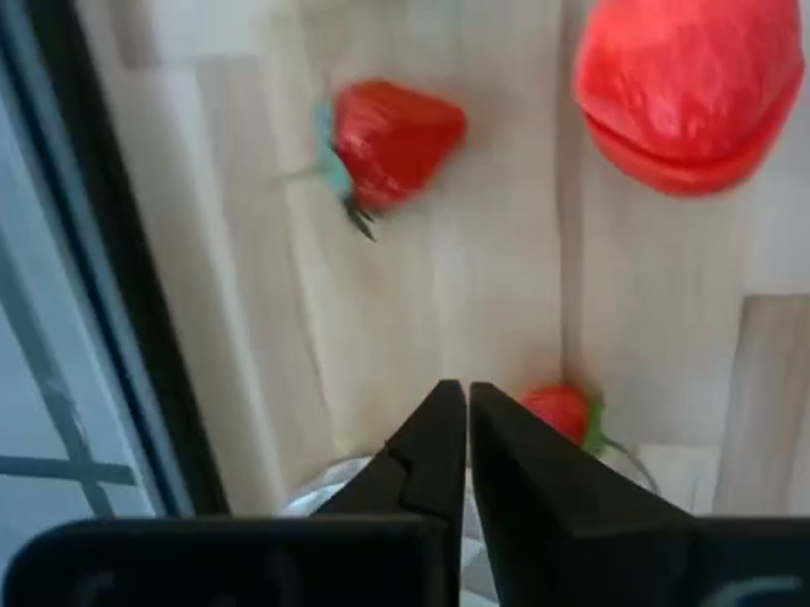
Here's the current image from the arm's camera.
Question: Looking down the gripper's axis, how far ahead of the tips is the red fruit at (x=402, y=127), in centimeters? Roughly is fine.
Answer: Close to 4 cm.

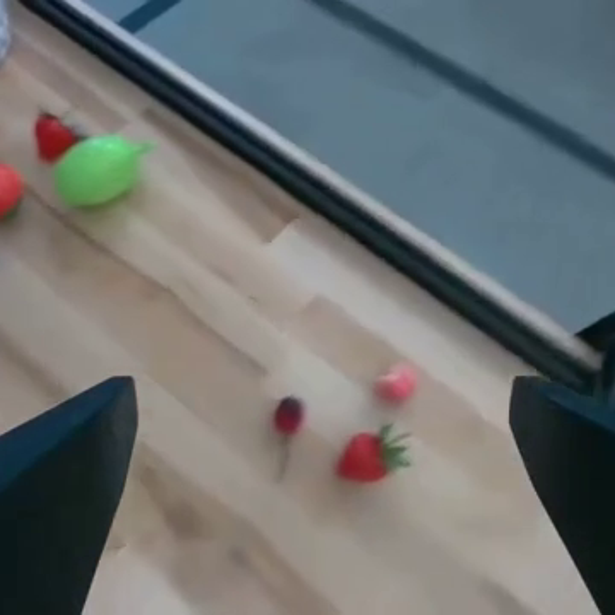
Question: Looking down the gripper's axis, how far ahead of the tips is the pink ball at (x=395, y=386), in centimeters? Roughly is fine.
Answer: Close to 24 cm.

